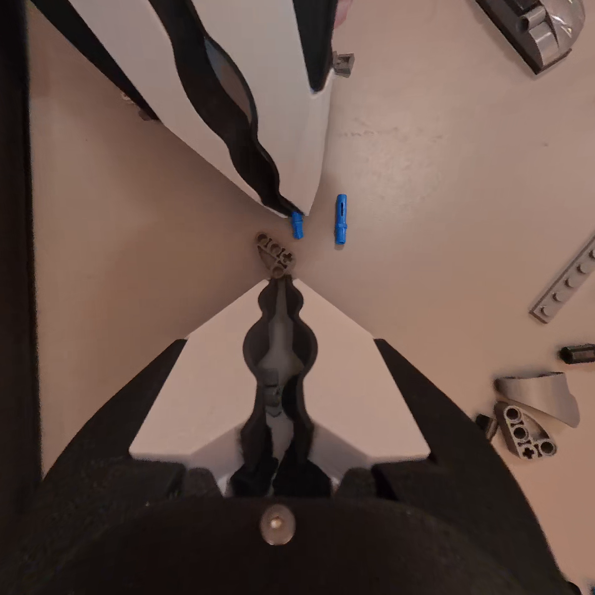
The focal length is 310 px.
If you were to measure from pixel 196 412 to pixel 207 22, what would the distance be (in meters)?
0.096

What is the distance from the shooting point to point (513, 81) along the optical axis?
161 mm

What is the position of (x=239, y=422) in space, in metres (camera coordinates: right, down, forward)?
(-0.013, 0.028, 0.068)

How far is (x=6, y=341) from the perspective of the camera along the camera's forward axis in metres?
0.151

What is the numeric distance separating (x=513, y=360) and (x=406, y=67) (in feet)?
0.500

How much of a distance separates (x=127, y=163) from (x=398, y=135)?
14.6cm

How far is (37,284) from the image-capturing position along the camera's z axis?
0.167 meters

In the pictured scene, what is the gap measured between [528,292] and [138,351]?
192 mm

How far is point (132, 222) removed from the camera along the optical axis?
0.167 metres

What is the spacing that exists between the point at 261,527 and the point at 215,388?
0.035 m

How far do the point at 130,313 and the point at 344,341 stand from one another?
0.407 ft

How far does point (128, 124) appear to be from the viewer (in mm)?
174

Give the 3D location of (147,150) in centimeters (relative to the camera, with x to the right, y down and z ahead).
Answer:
(-8.5, -8.1, 17.2)

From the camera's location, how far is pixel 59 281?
0.166 meters

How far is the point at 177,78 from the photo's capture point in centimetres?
9.5

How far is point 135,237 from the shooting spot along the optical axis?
0.166m

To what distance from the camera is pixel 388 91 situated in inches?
6.51

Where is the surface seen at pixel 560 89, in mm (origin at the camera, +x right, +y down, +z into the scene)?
(123, -98, 159)
